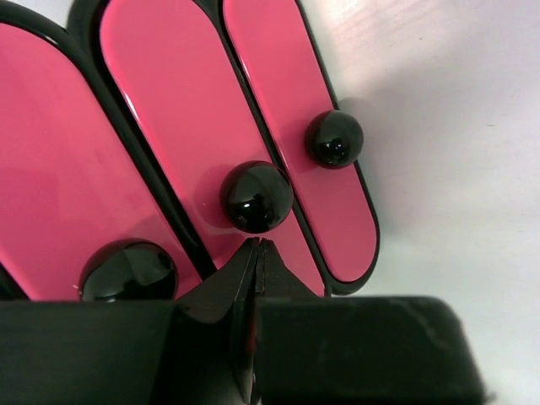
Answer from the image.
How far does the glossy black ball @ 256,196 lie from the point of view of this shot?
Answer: 13.0 centimetres
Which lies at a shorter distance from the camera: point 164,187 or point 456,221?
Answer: point 164,187
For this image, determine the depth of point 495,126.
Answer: 14.7 centimetres
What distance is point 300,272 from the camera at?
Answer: 17.6 centimetres
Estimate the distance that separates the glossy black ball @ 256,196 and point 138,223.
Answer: 4.6 centimetres
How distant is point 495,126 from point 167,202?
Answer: 14.7 centimetres
